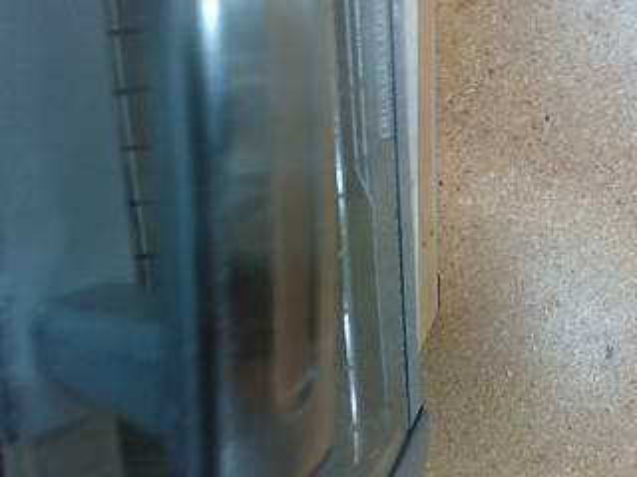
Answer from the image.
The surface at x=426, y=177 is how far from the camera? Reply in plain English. About 28.4 centimeters from the camera.
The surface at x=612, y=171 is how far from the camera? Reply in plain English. About 28.3 centimeters from the camera.
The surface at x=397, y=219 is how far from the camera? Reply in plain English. About 23.3 centimeters from the camera.
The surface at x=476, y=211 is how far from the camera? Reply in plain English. About 30.3 centimeters from the camera.
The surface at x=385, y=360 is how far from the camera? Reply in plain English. About 22.2 centimeters from the camera.
